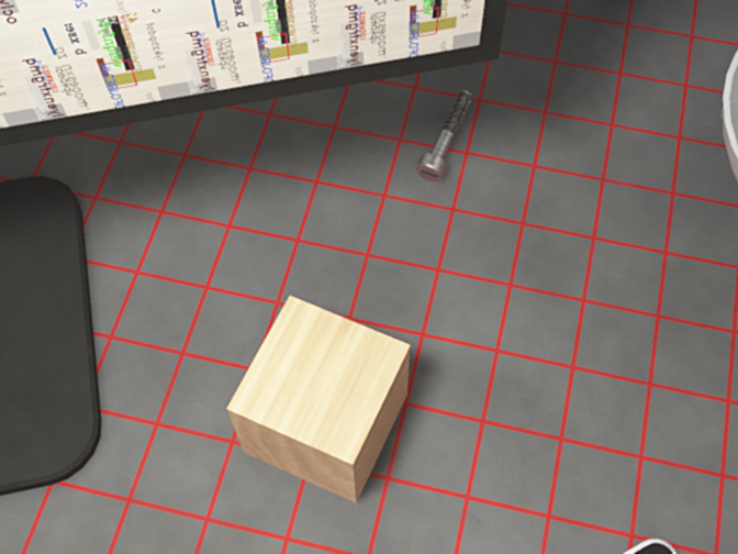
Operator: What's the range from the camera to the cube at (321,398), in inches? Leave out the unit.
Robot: 16.3
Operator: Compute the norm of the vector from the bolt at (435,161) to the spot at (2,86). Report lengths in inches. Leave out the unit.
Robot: 9.6
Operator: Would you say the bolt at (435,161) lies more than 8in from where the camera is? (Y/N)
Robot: Y
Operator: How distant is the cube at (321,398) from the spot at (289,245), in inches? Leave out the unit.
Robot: 4.9
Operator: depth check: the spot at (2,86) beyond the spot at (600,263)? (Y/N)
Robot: N
